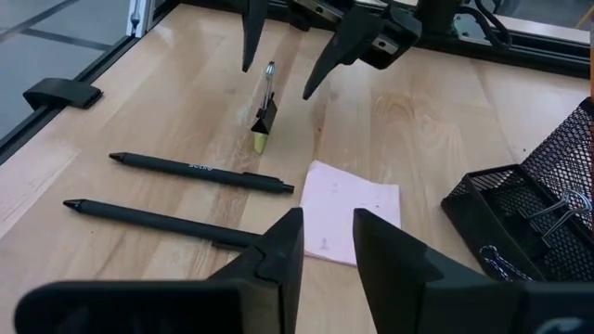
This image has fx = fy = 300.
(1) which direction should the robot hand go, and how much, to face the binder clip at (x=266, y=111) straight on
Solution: 3.6 centimeters to the left / 1.3 centimeters up
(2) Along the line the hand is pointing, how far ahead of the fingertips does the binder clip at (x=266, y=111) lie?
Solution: Roughly 14.4 centimeters
